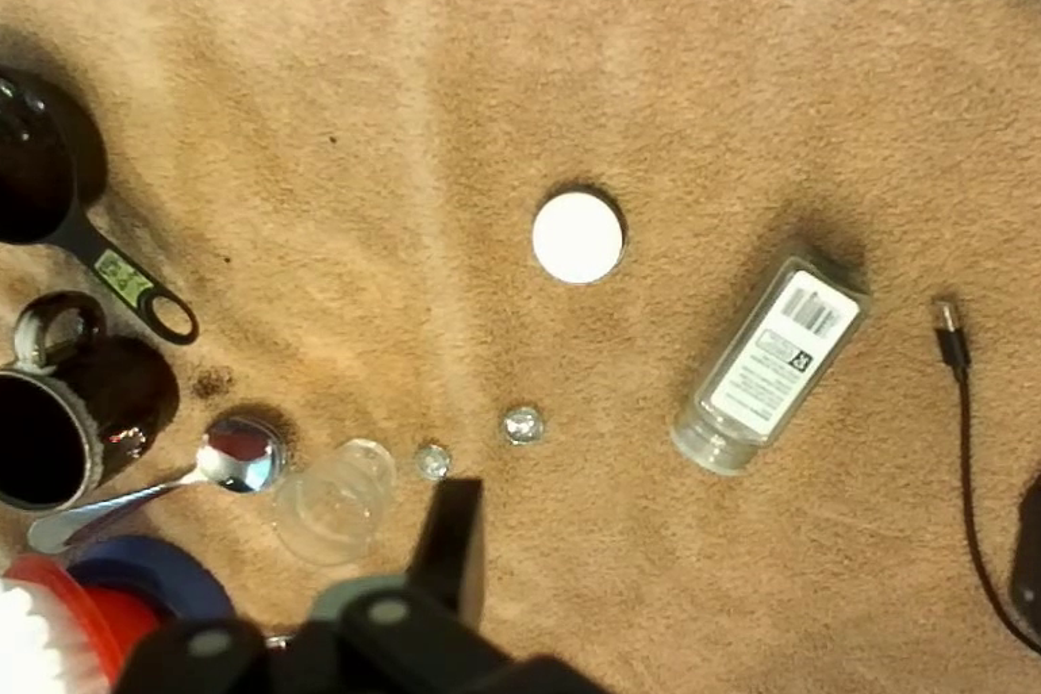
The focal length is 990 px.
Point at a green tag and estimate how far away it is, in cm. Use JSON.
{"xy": [123, 279], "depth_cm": 48.7}
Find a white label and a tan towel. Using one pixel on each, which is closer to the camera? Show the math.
White label: pixel (782, 347), depth ≈ 42.3 cm
Tan towel: pixel (325, 94), depth ≈ 46.9 cm
Comparison: 42.3 < 46.9
Answer: white label
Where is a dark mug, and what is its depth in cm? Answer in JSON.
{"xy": [127, 411], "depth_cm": 50.0}
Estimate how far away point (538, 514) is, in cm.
52.3
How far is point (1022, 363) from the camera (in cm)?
44.4
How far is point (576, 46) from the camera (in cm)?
43.7
